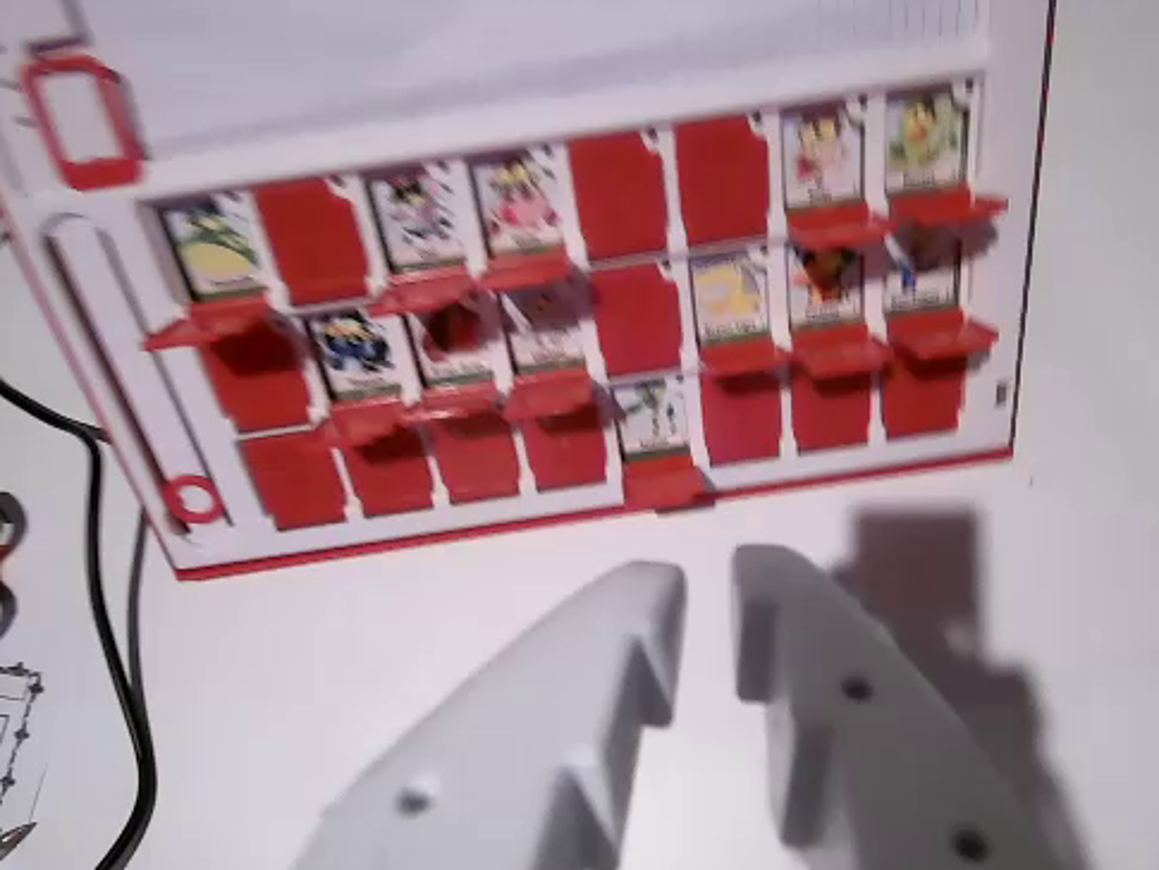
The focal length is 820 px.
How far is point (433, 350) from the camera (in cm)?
27.2
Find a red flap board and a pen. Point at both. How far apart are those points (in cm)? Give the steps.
Red flap board: at (617, 173), depth ≈ 24.4 cm
Pen: at (1, 847), depth ≈ 28.5 cm
Gap in the image plane ≈ 30.5 cm
Depth gap = 28.5 - 24.4 = 4.1 cm
Total distance = sqrt(gap in the image plane^2 + depth gap^2) = sqrt(30.5^2 + 4.1^2) = 30.8 cm
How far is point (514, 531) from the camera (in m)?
0.304
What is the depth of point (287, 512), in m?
0.292
